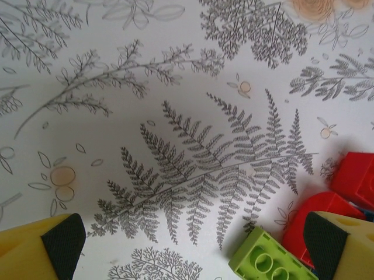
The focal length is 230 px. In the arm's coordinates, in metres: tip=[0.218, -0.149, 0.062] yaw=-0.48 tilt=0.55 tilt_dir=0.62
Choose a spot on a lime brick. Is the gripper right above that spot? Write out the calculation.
Lime brick: at (263, 264)
Where the gripper would land: (171, 197)
Gap right in the image ≈ 0.055 m
Gap up in the image ≈ -0.043 m
Image right, in the arm's axes = (cos(yaw), sin(yaw)) = (cos(-0.48), sin(-0.48)) = (0.887, -0.462)
Image up, in the arm's axes = (-sin(yaw), cos(yaw)) = (0.462, 0.887)
Move = gap right · image right + gap up · image up = 0.055 · (0.887, -0.462) + (-0.043) · (0.462, 0.887) = (0.029, -0.064) m
Goal = tip + move = (0.218, -0.149) + (0.029, -0.064) = (0.247, -0.213) m
Distance to move = √(0.029² + (-0.064)²) = 0.070 m
Lined up (within 0.02 m)? 0.070 ≥ 0.02, so no
